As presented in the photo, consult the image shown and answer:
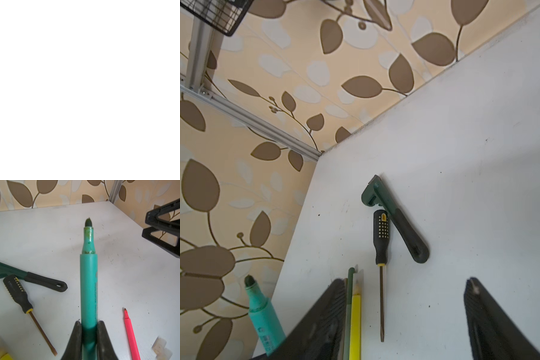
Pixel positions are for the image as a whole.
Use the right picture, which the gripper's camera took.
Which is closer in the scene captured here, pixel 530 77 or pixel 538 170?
pixel 538 170

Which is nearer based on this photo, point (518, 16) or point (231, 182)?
point (518, 16)

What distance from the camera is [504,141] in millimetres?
252

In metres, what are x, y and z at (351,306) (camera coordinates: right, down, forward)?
(-0.011, 0.208, 0.372)

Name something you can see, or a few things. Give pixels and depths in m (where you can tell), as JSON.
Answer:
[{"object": "yellow pen", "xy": [356, 324], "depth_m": 0.345}, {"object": "dark green pen", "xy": [349, 296]}]

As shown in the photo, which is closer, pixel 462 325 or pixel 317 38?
pixel 462 325

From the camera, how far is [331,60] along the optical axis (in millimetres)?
532

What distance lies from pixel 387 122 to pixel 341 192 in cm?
22.3

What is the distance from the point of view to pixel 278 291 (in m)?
0.666

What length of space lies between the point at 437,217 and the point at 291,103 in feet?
1.966

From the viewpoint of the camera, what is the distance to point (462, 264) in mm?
242

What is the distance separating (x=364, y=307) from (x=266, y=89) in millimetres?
637

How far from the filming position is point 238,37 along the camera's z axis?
55.5cm

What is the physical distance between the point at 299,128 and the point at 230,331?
2.013ft

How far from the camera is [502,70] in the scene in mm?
299

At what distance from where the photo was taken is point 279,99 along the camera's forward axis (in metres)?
0.707

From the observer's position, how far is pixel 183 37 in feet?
1.992

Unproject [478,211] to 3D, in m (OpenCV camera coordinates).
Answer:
(0.161, 0.040, 0.248)
